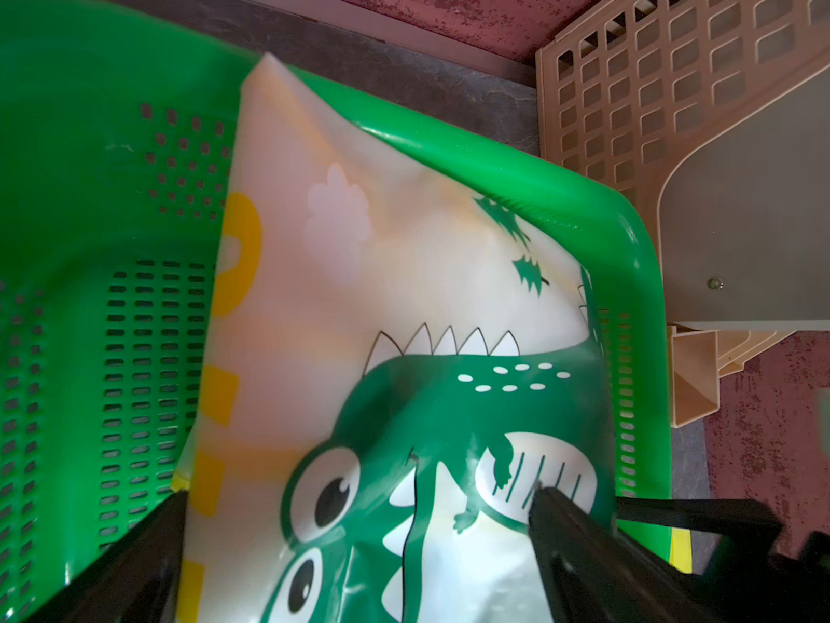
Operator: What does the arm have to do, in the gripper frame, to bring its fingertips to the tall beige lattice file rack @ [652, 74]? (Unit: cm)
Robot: Move 21.6 cm right, 11.6 cm up and 24.3 cm forward.
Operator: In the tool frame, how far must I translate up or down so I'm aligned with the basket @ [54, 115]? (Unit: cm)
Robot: In the gripper frame, the vertical correction needed to align with the basket @ [54, 115] is 8.9 cm up.
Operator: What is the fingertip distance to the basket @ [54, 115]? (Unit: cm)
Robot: Estimated at 13.5 cm.
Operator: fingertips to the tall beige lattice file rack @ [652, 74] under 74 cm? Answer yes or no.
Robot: yes
